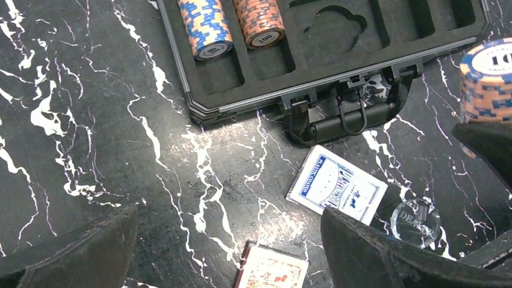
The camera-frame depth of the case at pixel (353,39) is 0.328 meters.
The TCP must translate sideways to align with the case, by 0.131 meters right.
